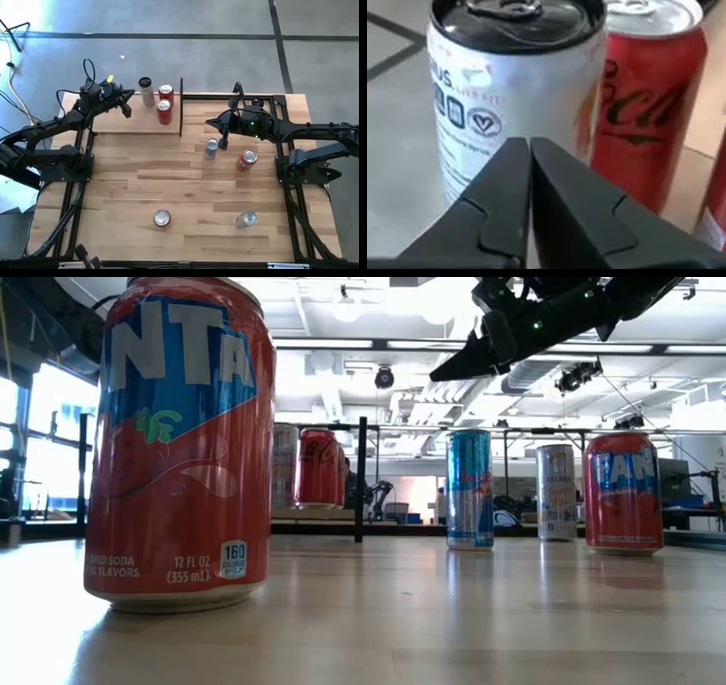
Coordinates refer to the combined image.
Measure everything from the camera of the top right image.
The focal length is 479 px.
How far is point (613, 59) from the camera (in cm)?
20.0
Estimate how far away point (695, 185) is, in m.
0.28
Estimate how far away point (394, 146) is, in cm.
165.0
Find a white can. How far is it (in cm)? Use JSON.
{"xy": [511, 88], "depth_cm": 13.4}
